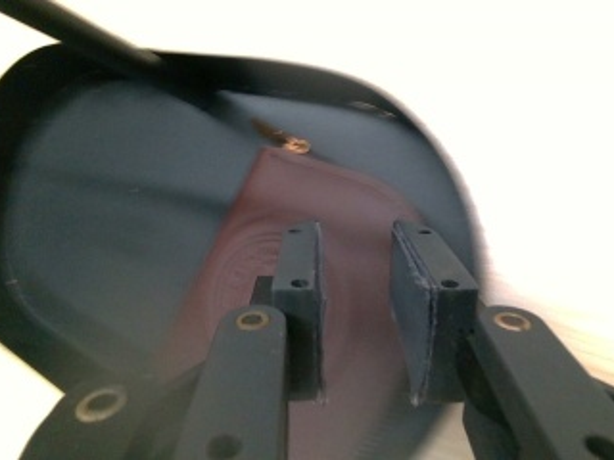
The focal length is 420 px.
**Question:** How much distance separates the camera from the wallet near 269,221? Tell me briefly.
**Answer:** The estimated depth of the wallet near 269,221 from the camera is 17.5 cm.

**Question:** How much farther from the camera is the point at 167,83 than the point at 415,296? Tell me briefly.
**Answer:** Depth-wise, the point at 167,83 exceeds the point at 415,296 by 9.6 cm.

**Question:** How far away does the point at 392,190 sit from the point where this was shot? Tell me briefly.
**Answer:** From the viewpoint of this photo, the point at 392,190 is 15.1 cm away.

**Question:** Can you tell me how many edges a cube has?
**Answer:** Twelve edges

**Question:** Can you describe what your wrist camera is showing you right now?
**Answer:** My two dark gripper fingers are open over a reddish-brown pouch with a zip pull at one corner. The pouch lies in a dark container with rounded sides, which rests on a pale surface. The picture is somewhat blurry.

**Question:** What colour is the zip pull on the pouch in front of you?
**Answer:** Gold or brass-coloured

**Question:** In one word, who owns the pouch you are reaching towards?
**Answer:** Unknown; I can't tell who owns it from a photo.

